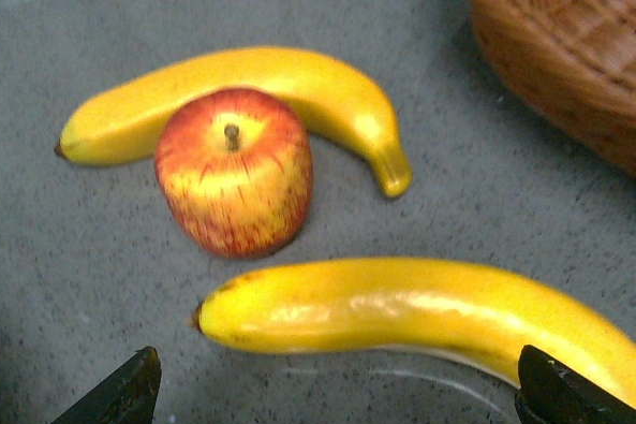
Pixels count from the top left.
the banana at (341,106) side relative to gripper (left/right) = right
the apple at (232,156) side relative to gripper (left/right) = left
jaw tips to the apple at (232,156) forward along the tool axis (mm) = 89
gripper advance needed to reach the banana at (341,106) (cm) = 15
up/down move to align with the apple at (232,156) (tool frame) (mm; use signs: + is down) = -22
